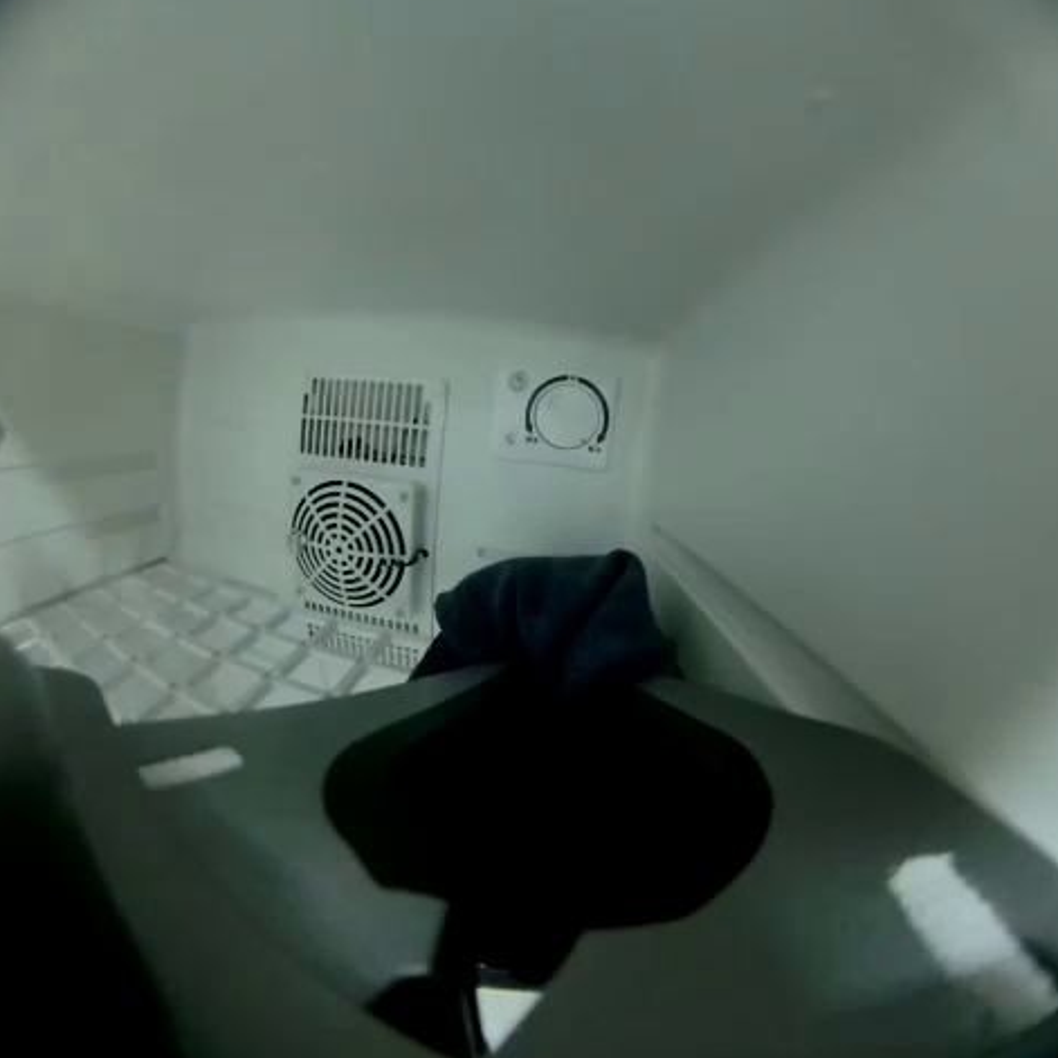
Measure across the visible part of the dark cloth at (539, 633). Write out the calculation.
Actual size ≈ 4.1 cm
Edge pixels: (534, 558), (544, 688)
Size in pixels = √((544 − 534)² + (688 − 558)²) = 130 px
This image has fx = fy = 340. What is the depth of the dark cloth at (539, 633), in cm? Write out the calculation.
Depth = focal length × actual size ÷ size in pixels = 340 × 4.1 ÷ 130 = 10.7 cm
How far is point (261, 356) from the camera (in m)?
0.168
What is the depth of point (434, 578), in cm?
19.5
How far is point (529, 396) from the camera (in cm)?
18.1
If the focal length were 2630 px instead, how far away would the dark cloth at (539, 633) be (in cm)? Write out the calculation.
Depth = focal length × actual size ÷ size in pixels = 2630 × 4.1 ÷ 130 = 82.9 cm
